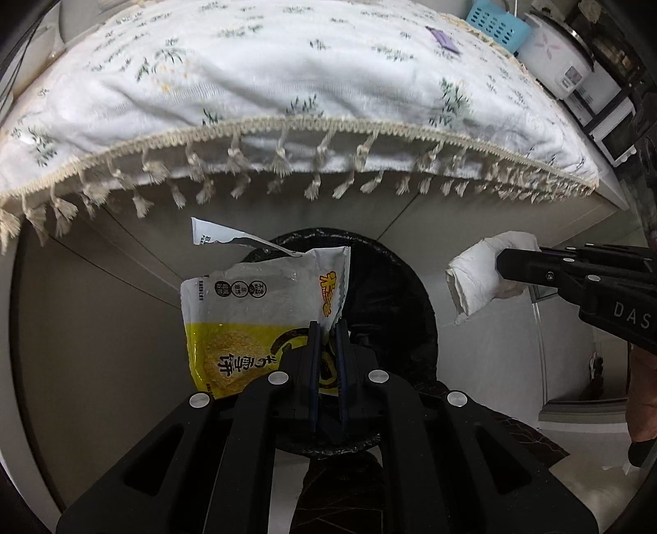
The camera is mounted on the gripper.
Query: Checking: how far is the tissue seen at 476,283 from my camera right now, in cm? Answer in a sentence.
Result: The tissue seen at 476,283 has a depth from the camera of 12.7 cm.
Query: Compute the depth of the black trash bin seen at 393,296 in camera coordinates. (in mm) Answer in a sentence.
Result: Along the camera's viewing axis, the black trash bin seen at 393,296 is 358 mm out.
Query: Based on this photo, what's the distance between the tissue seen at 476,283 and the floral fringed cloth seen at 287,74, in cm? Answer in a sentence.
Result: Measured point to point, the tissue seen at 476,283 and the floral fringed cloth seen at 287,74 are 16.1 cm apart.
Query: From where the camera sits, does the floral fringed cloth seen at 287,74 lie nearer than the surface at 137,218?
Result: Yes
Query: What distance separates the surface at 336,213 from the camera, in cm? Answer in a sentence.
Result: The surface at 336,213 sits 33.7 cm from the camera.
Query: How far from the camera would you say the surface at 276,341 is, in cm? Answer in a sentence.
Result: Along the camera's viewing axis, the surface at 276,341 is 12.3 cm out.
